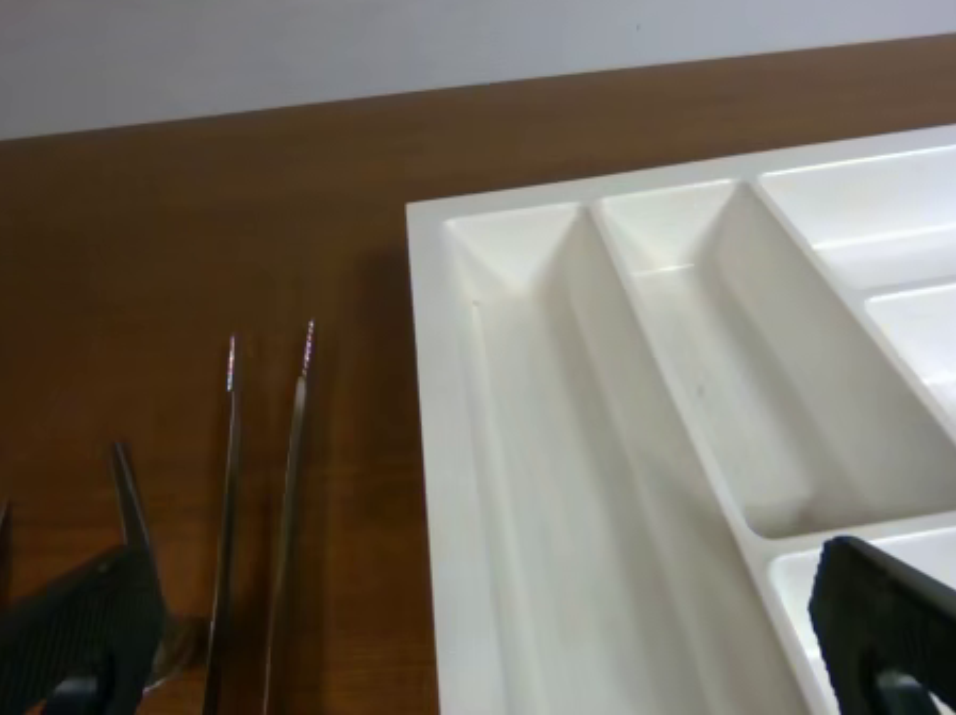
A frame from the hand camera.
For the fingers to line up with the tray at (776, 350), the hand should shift 0.132m right.
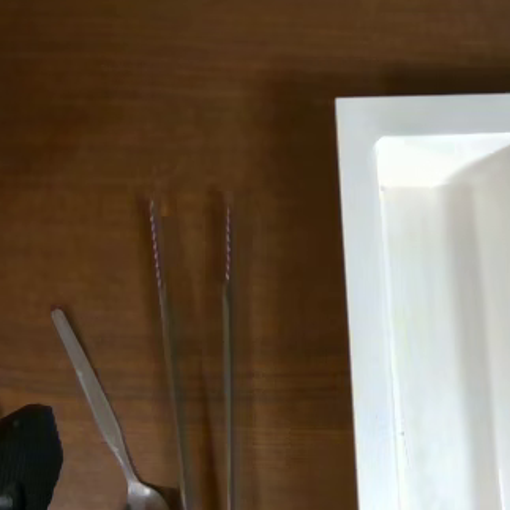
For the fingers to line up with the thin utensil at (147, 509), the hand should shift 0.079m left.
